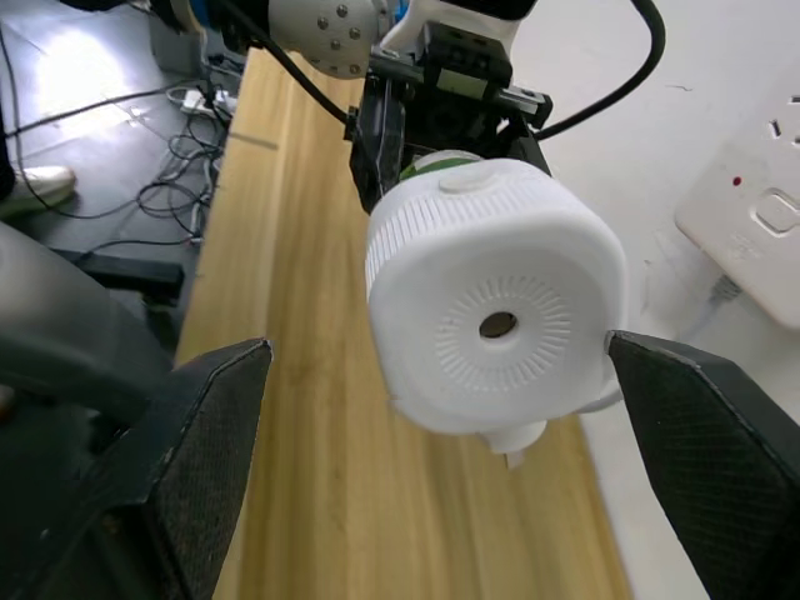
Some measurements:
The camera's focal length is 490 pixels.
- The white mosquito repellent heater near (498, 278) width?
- Around 6.2 cm, I'd say.
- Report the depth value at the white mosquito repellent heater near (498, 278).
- Around 10.9 cm.
